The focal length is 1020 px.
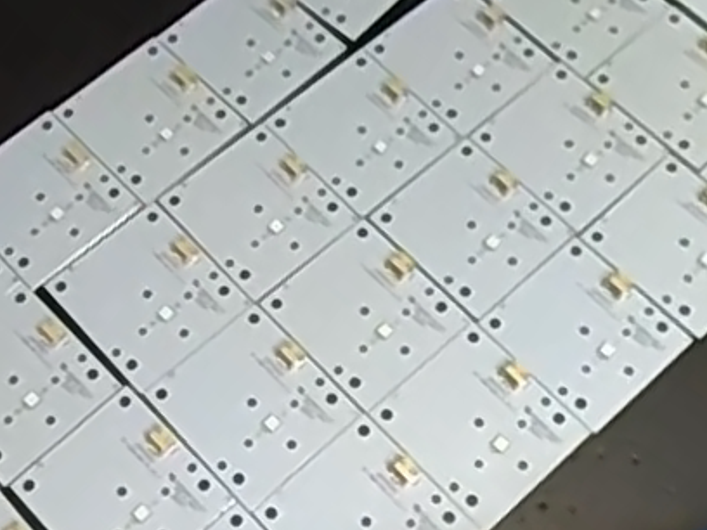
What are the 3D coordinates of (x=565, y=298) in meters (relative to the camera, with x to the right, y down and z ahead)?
(0.063, 0.011, 0.316)

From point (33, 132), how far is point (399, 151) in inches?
4.59

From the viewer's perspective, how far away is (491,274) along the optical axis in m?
0.318

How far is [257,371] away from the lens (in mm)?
295

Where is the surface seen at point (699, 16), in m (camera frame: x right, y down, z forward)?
(0.114, -0.082, 0.365)

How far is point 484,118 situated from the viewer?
342mm

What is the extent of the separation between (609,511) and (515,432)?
0.111 ft

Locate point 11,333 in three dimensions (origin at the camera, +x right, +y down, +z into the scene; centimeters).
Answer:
(-10.1, 2.0, 29.4)

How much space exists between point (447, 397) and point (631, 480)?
2.22 inches

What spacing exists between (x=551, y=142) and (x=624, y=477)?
0.357 feet

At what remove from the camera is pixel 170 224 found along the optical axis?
315 mm

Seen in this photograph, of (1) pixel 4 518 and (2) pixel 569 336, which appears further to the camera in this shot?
(2) pixel 569 336

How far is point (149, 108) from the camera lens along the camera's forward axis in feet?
1.079

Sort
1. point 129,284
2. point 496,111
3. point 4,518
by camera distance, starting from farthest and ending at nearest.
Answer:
point 496,111 → point 129,284 → point 4,518

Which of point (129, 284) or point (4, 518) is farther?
point (129, 284)

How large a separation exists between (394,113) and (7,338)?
0.141 meters

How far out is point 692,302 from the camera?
1.044 feet

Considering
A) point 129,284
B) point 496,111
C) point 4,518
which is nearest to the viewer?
point 4,518

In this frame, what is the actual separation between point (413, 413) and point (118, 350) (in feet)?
0.288

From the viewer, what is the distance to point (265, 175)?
1.063 ft

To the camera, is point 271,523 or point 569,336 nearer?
point 271,523

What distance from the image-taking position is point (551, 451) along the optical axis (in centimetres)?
29.4

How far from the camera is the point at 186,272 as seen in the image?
0.308 m
